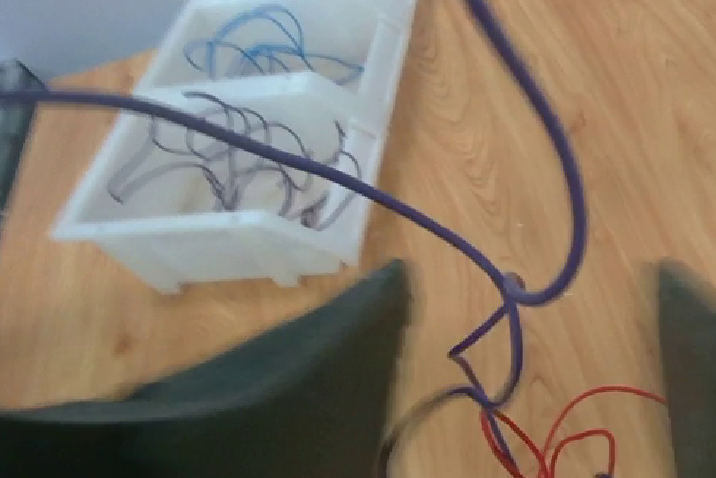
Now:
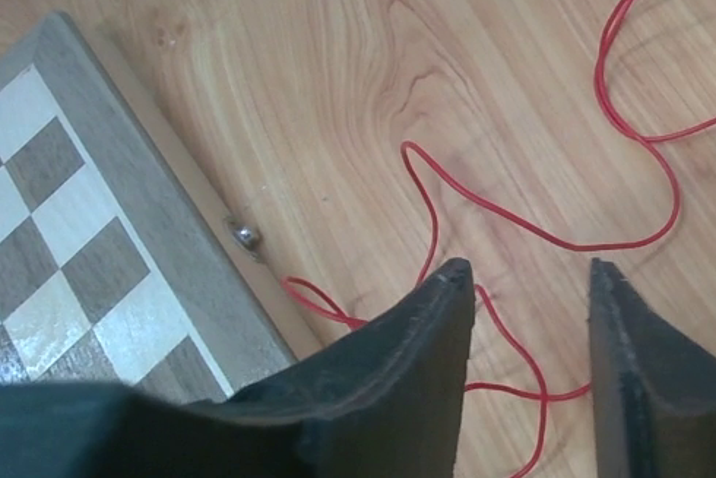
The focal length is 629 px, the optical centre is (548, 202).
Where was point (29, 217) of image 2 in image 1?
out of view
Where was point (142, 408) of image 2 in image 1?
on the gripper
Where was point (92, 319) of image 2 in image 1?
out of view
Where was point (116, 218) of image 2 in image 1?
out of view
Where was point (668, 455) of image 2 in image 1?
on the gripper
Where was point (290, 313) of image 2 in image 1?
out of view
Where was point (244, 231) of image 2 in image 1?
out of view
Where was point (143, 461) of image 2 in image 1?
on the gripper
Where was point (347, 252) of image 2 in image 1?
out of view
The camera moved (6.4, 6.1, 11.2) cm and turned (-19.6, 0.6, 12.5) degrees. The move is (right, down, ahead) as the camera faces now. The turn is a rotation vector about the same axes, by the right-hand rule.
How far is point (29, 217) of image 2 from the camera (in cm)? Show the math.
Match in image 1: out of view, so can't triangulate
Depth by eye ≈ 25.0 cm
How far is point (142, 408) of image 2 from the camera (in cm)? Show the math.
Match in image 1: it moves with the camera, so can't triangulate
Depth by eye ≈ 3.9 cm
